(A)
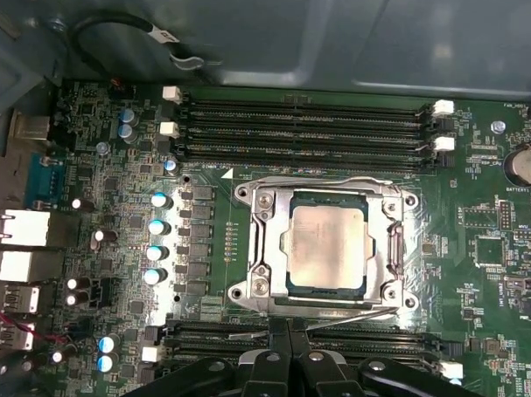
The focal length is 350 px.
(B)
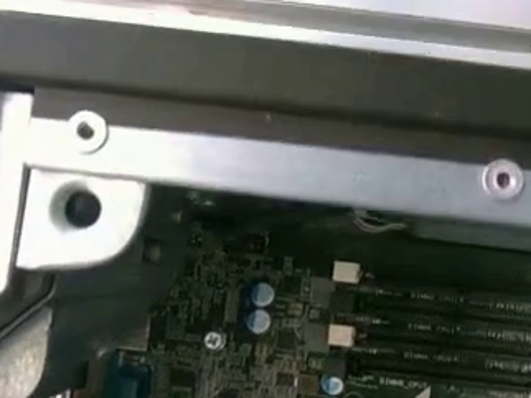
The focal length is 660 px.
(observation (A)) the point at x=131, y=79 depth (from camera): 202 mm.
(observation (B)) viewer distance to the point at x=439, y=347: 218 mm.
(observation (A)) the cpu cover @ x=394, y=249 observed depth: 185 mm.
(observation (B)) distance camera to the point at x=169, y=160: 79 mm.
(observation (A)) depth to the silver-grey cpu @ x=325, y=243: 184 mm.
